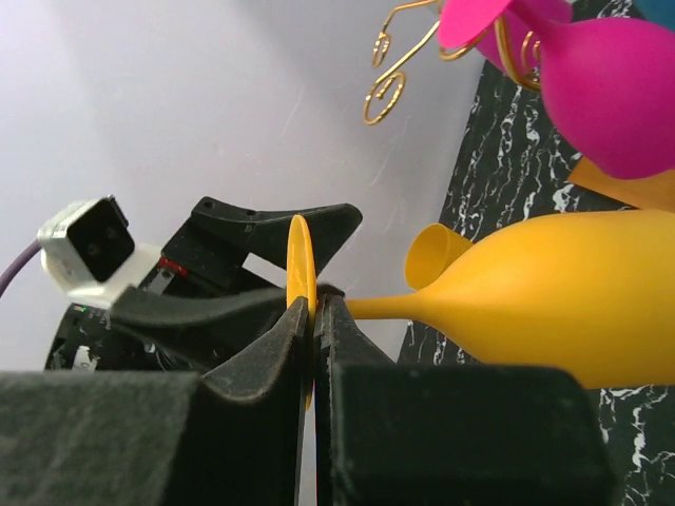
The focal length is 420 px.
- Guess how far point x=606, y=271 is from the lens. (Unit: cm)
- 14.8 cm
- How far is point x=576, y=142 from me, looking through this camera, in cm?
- 27.6 cm
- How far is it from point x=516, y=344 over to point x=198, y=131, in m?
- 0.606 m
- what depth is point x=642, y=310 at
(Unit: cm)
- 14.2 cm
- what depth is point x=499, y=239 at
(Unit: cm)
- 17.2 cm
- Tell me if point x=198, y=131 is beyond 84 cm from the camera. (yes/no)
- no
